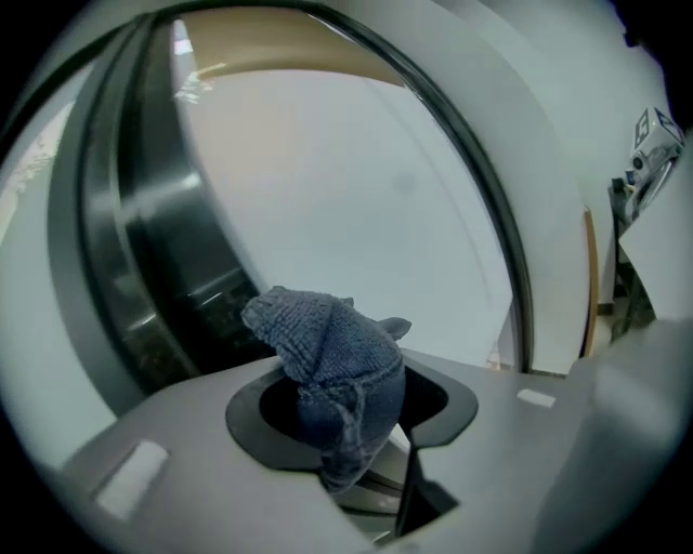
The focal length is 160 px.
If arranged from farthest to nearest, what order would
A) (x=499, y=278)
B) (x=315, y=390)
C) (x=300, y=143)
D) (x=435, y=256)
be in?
(x=499, y=278) > (x=435, y=256) > (x=300, y=143) > (x=315, y=390)

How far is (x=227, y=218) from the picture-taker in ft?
0.461

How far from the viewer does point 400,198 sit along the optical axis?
24.6 centimetres

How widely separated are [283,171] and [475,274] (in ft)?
1.447

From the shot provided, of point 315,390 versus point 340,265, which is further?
point 340,265

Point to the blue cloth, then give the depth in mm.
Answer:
[327,352], 65 mm

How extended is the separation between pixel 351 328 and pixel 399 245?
7.52 inches

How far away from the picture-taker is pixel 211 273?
12.3cm

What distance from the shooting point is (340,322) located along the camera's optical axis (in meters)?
0.072

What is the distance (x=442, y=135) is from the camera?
369 mm

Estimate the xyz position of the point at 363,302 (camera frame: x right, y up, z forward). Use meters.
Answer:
(0.019, -0.035, 0.201)

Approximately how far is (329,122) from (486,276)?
504mm

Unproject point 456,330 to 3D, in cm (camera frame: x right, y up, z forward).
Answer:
(21.9, -11.3, 28.6)

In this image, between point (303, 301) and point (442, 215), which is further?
point (442, 215)

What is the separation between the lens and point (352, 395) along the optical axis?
0.061 m

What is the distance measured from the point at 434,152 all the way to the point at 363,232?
339 mm

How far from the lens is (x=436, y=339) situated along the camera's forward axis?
0.843ft

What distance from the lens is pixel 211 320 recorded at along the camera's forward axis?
0.389 ft
